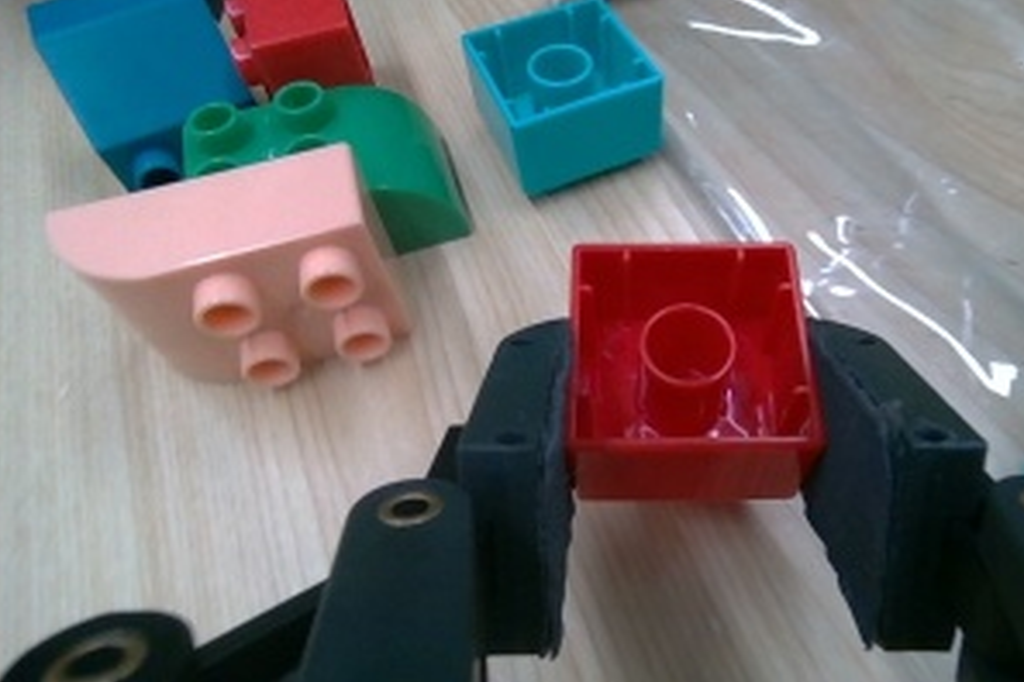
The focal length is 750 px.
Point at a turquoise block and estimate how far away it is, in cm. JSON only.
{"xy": [567, 77], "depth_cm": 15.6}
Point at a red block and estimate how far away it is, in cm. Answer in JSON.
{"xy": [711, 449], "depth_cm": 8.2}
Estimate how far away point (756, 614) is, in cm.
11.2
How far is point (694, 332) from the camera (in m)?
0.093
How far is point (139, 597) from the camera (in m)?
0.116
